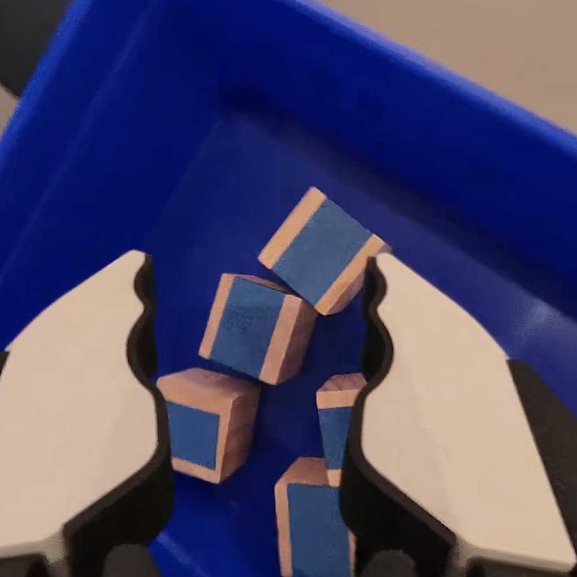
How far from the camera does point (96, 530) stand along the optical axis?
0.209 ft

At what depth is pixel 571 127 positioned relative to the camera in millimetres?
219

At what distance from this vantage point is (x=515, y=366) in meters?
0.093

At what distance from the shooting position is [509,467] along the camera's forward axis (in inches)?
2.90

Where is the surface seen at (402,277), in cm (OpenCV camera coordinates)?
(2.6, -0.2, 11.7)

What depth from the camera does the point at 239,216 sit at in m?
0.261

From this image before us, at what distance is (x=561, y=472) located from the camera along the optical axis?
0.240 ft

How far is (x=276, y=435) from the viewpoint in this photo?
0.829ft

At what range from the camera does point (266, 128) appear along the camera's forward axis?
25.7cm

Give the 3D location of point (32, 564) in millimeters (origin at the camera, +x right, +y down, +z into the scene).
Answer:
(-31, 33, 58)

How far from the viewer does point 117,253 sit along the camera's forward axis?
0.263 metres
